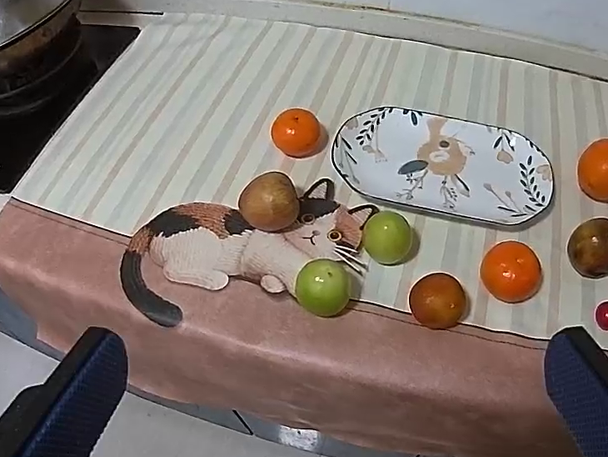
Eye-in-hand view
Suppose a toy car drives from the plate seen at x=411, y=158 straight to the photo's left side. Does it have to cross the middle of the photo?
Yes.

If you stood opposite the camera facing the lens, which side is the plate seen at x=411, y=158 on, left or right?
Left.

